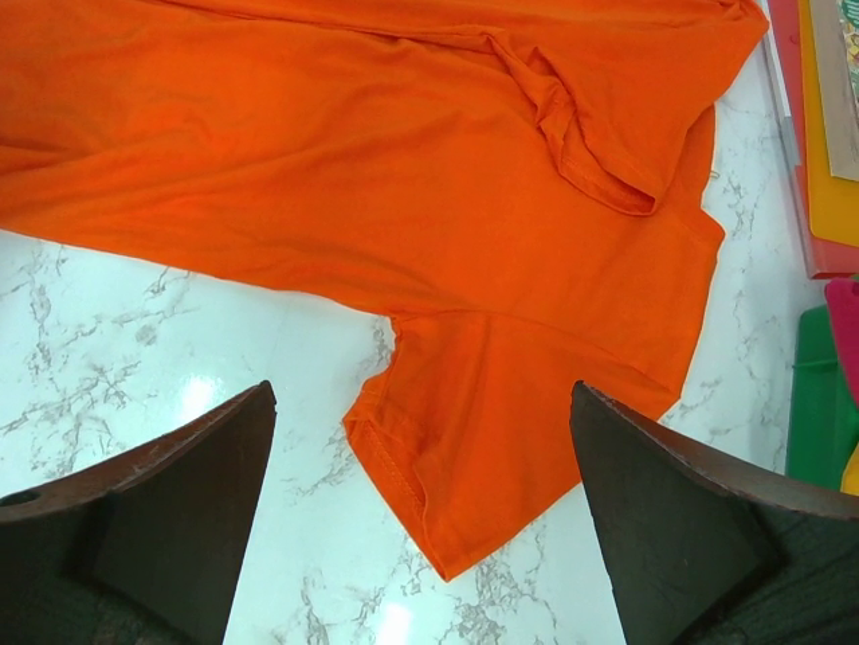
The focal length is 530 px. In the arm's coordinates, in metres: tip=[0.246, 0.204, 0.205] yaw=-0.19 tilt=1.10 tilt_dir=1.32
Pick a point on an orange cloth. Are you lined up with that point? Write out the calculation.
Orange cloth: pixel (434, 164)
Where the gripper would land if it went straight down: (389, 424)
Error right in the picture ≈ 0.028 m
Error up in the picture ≈ 0.181 m
Picture right, in the arm's axes = (cos(yaw), sin(yaw)) = (cos(-0.19), sin(-0.19)) = (0.982, -0.189)
Picture up, in the arm's axes = (-sin(yaw), cos(yaw)) = (0.189, 0.982)
Move = error right × picture right + error up × picture up = 0.028 × (0.982, -0.189) + 0.181 × (0.189, 0.982) = (0.062, 0.172) m
New position = tip + move = (0.246, 0.204) + (0.062, 0.172) = (0.308, 0.376) m
Distance to move = √(0.062² + 0.172²) = 0.183 m
Lined up (within 0.02 m)? 0.183 ≥ 0.02, so no
